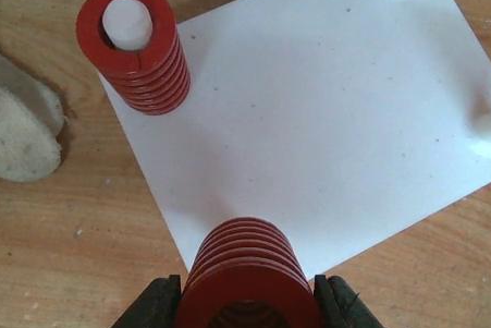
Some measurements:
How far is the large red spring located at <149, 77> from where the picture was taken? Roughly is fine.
14 centimetres
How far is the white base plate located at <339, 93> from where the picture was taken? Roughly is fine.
18 centimetres
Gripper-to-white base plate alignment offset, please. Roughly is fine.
Right 4 centimetres; up 1 centimetre
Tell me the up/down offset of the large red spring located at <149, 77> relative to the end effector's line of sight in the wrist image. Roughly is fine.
Up 3 centimetres
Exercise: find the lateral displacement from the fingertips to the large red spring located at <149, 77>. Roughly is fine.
Left 3 centimetres
